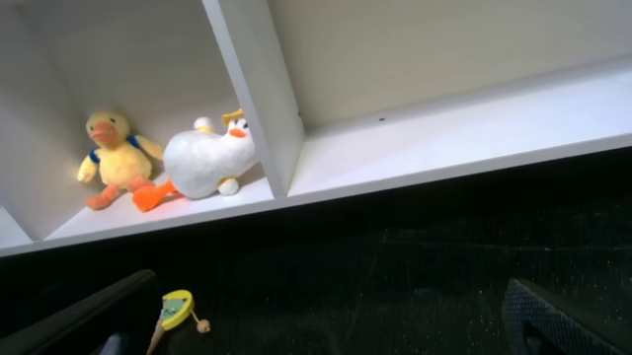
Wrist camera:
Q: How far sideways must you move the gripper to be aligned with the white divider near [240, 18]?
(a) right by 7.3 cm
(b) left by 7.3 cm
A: b
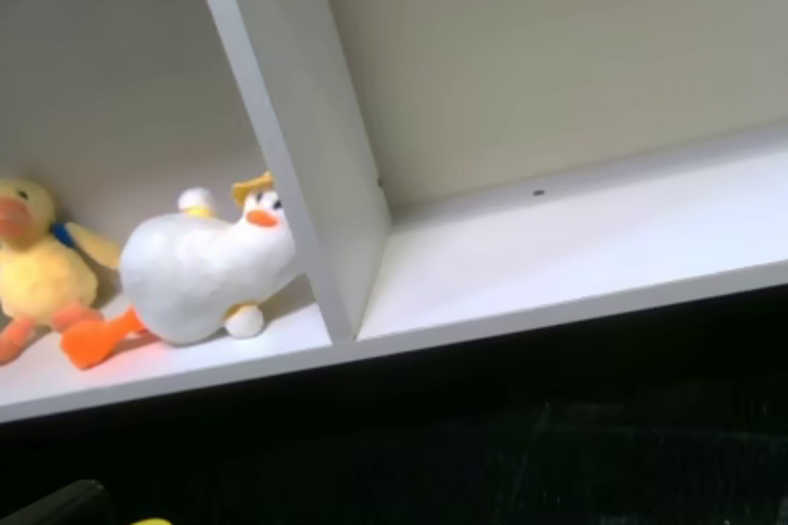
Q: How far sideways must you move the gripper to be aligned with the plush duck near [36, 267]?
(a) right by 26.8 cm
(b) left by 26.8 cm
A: b
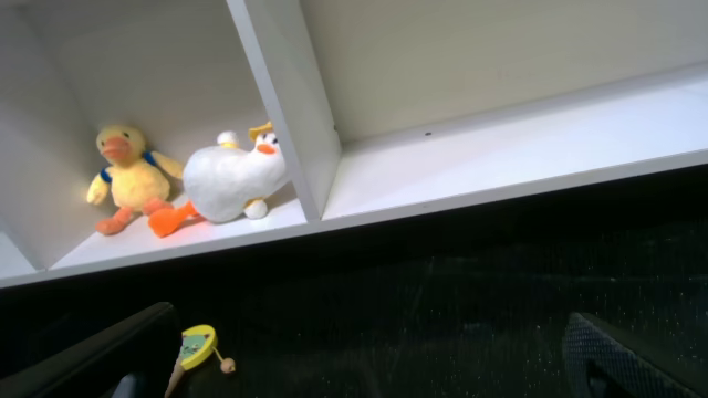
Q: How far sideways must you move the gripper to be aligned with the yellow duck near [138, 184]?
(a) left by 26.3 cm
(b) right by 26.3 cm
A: a
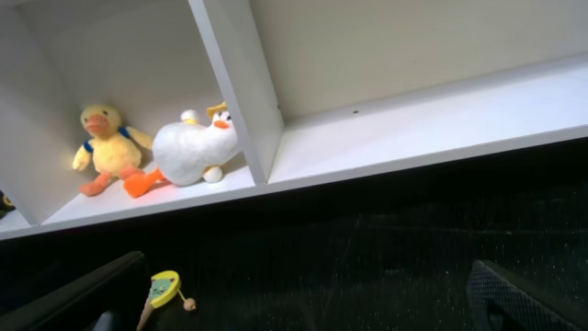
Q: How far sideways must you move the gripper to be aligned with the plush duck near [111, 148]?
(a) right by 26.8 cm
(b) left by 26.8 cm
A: b
